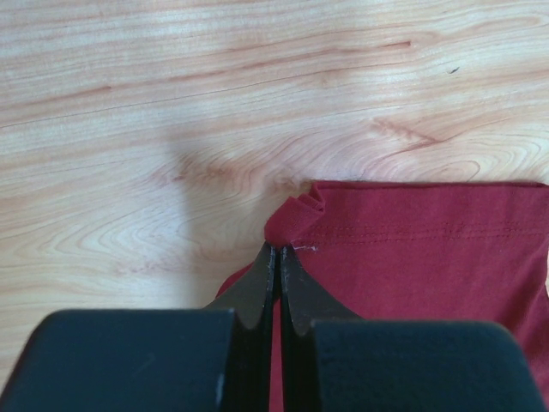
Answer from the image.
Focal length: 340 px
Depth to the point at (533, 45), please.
It's roughly 14.8 cm from the lens.
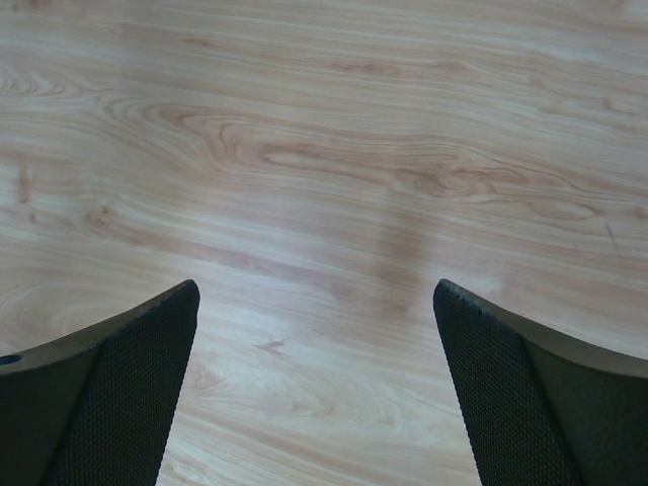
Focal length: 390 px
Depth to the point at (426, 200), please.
It's roughly 30.2 cm from the lens.
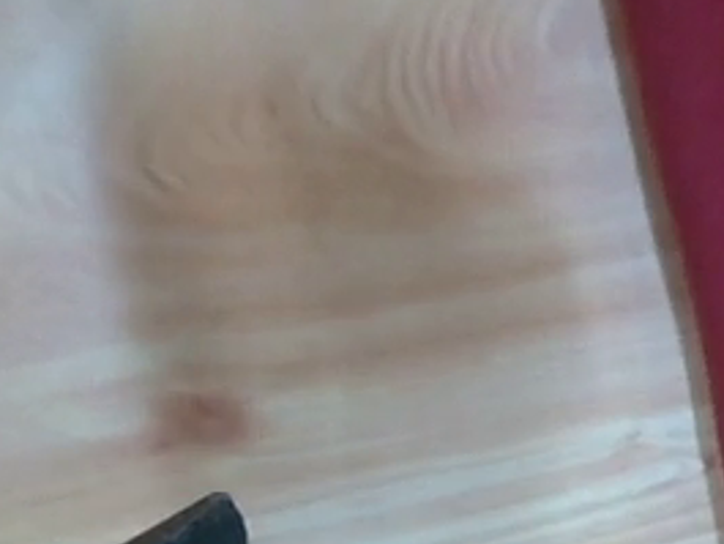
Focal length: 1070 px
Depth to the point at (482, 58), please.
It's roughly 18.6 cm from the lens.
